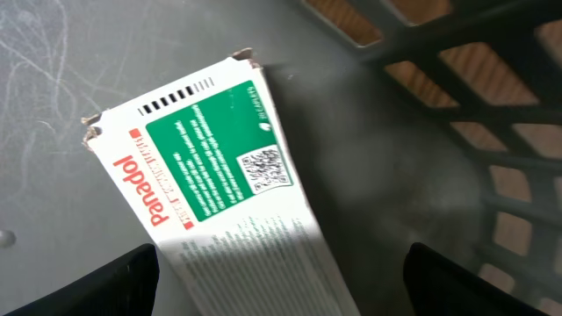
Prompt: depth from camera for the spot at pixel (x=400, y=204)
In metres, please. No need to be exact.
Response: The spot at pixel (x=400, y=204) sits about 0.13 m away.

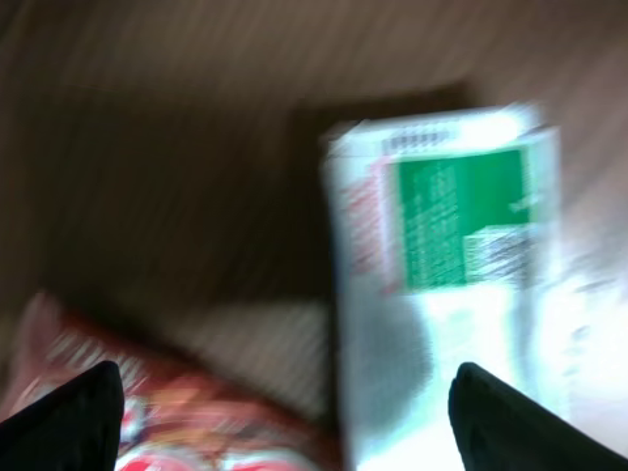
Prompt: depth from camera for the spot at pixel (x=198, y=343)
In metres, please. No need to be exact.
Response: The spot at pixel (x=198, y=343) sits about 0.14 m away.

